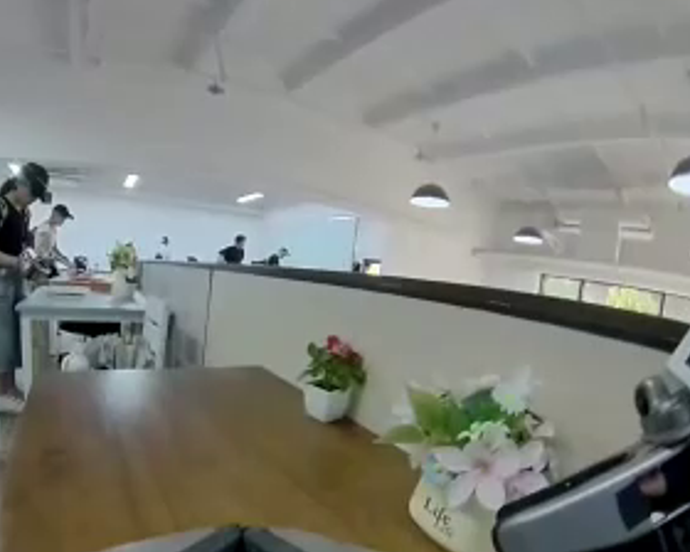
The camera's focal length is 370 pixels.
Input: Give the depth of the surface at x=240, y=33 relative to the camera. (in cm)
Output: 365.9 cm from the camera.
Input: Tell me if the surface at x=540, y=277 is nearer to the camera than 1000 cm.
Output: Yes.
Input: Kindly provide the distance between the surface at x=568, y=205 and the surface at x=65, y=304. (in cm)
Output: 655.3 cm or so.
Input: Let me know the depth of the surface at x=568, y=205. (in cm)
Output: Somewhere near 575.2 cm.
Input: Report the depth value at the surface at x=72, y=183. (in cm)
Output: 407.9 cm, roughly.
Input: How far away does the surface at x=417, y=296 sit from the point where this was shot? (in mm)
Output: I'd say 645 mm.
